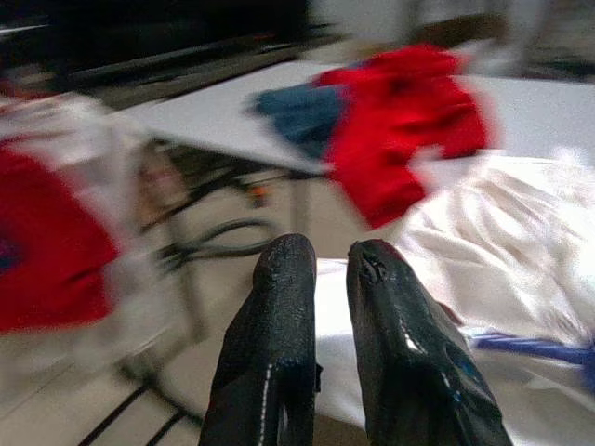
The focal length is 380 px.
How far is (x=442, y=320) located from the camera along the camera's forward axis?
6.7 cm

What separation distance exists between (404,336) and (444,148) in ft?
1.929

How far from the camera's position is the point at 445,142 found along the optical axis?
0.599m

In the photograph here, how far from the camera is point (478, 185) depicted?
48.9cm

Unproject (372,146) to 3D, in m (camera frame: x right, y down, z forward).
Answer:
(0.103, -0.112, 0.547)

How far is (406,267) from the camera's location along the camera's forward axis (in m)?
0.077

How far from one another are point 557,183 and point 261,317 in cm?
50.8

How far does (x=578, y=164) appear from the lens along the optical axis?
1.633ft

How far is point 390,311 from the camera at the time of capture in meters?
0.065

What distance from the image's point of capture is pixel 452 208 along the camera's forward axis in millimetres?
446

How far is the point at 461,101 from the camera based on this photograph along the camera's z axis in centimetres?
61.8

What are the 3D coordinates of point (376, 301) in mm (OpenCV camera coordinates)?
(14, 14, 69)

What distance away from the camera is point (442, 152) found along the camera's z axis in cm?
59.3

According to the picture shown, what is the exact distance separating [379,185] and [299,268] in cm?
44.4

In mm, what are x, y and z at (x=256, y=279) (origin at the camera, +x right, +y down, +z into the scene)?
(-9, 11, 79)
